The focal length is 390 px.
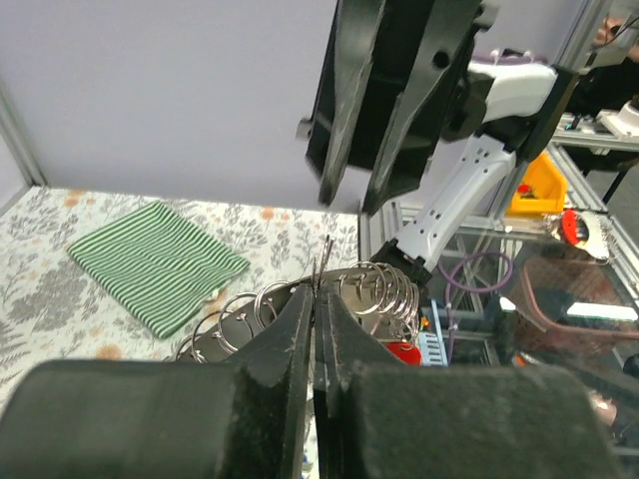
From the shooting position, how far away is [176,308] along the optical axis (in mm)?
613

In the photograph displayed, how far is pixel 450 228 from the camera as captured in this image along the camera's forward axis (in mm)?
522

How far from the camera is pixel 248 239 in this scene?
0.756 m

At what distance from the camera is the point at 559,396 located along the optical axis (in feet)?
0.104

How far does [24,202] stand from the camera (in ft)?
2.591

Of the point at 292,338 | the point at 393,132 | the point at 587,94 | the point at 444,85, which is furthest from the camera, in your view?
the point at 587,94

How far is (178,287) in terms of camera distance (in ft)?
2.112

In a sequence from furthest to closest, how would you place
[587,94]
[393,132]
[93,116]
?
[587,94]
[93,116]
[393,132]

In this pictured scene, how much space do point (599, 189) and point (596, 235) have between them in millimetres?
990

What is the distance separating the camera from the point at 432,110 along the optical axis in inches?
7.73

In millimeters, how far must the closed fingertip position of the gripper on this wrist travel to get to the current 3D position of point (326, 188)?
44

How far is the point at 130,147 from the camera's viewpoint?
0.811 meters

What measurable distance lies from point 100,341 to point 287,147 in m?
0.486

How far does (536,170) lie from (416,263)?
60.6 centimetres

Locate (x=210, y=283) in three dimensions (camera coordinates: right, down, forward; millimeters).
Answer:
(-188, 66, 655)

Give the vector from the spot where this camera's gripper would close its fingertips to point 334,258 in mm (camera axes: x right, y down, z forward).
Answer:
(29, 8, 584)

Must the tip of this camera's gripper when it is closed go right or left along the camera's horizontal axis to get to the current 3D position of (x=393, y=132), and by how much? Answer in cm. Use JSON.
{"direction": "right", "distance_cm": 3.3}

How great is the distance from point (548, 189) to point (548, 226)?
9.7cm

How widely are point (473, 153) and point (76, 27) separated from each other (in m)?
0.688

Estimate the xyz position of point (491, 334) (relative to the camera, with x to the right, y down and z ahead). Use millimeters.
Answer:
(280, 149, 636)

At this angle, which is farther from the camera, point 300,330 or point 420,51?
point 420,51

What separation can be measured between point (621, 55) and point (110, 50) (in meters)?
1.005

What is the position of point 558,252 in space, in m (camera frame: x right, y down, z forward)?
(0.492, 0.017, 0.799)

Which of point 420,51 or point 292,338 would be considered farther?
point 420,51

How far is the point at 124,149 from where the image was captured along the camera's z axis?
81.6cm

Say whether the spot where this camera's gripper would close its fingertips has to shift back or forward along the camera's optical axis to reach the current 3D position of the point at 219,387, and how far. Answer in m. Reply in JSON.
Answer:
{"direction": "back", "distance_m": 0.117}
